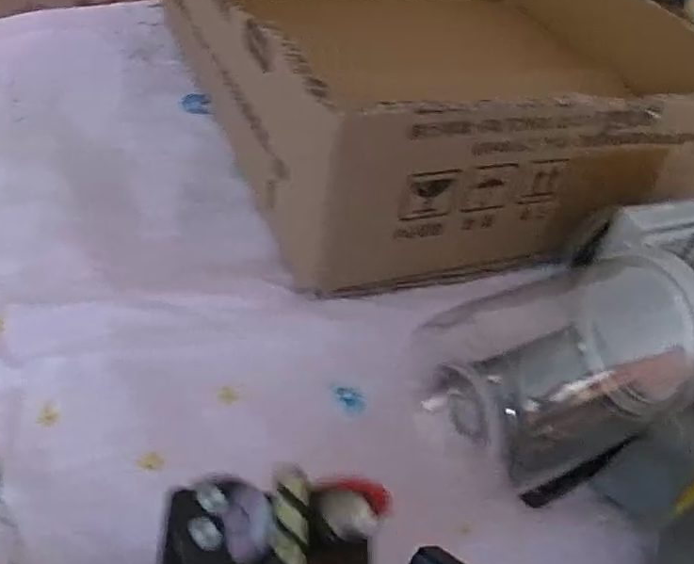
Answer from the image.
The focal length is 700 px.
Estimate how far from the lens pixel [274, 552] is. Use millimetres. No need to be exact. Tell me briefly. 127 millimeters from the camera.
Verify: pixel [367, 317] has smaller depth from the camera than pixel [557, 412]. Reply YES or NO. NO
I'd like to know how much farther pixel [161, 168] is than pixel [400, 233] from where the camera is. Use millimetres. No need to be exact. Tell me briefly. 48 millimeters behind.
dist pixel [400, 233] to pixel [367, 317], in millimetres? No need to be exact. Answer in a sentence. I get 32 millimeters.
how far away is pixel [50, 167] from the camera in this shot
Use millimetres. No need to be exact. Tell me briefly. Around 273 millimeters.
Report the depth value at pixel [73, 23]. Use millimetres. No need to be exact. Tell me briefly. 373 millimeters or so.
